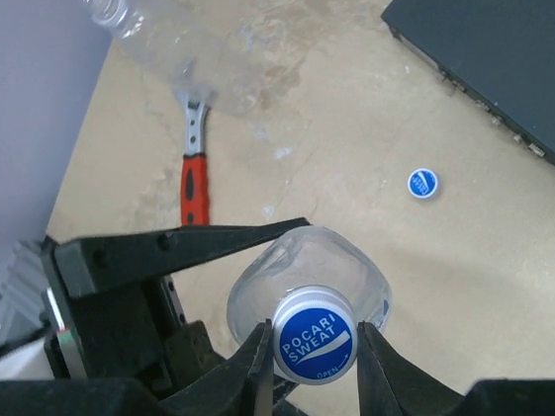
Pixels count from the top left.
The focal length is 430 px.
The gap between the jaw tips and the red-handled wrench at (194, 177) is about 16.4in.
